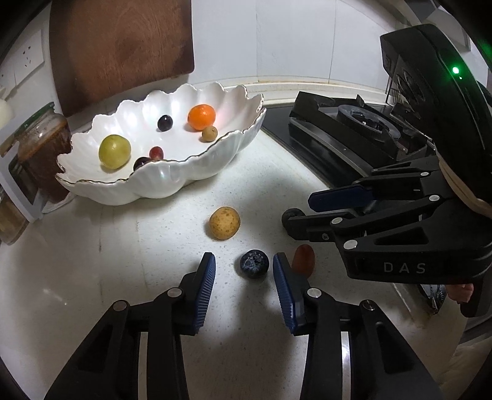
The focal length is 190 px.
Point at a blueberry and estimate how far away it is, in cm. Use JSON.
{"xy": [254, 264], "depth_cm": 13.2}
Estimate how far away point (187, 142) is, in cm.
25.6
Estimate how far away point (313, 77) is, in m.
0.417
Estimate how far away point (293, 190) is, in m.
0.199
